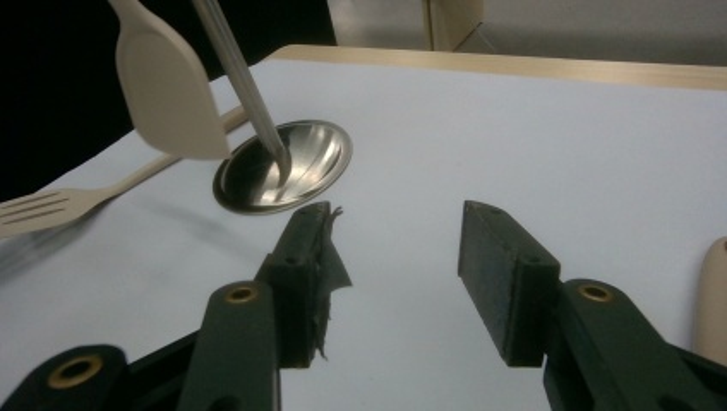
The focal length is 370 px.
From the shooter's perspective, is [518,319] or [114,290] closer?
[518,319]

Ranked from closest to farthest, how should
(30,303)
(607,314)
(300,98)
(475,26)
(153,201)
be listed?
(607,314) → (30,303) → (153,201) → (300,98) → (475,26)

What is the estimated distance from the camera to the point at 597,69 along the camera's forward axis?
41.5 centimetres

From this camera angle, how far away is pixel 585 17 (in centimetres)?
192.5

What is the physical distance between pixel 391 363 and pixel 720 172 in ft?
0.861

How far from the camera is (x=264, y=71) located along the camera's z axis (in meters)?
0.568

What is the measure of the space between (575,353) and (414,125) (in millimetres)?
337

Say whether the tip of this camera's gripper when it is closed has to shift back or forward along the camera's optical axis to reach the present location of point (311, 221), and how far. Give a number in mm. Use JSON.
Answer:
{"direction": "back", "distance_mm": 19}

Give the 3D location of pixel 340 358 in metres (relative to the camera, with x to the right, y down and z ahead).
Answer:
(-0.014, 0.093, 0.225)

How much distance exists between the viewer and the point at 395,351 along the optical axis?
220 mm

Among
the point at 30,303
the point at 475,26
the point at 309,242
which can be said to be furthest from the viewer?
the point at 475,26

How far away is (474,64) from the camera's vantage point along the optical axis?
1.590 ft

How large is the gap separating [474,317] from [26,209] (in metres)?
0.456

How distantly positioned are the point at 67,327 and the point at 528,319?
13.73 inches

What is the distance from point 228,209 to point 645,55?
1.922 metres

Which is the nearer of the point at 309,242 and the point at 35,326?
the point at 309,242

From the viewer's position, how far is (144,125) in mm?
285

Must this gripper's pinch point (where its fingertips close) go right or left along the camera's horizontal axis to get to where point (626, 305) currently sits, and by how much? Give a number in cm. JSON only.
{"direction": "right", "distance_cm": 3.7}

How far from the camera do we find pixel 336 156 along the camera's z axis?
36.5 cm

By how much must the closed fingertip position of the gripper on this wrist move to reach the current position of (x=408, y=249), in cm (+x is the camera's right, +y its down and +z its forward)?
(2.5, 2.5, 15.8)

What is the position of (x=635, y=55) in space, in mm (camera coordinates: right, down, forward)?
(1174, -648, 1593)

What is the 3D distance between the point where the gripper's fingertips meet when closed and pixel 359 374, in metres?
0.138

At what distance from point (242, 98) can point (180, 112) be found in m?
0.065

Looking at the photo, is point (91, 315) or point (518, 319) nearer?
point (518, 319)

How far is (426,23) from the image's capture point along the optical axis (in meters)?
1.755

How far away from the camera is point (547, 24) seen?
1957mm

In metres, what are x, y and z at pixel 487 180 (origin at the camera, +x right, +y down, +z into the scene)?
(0.101, -0.020, 0.302)
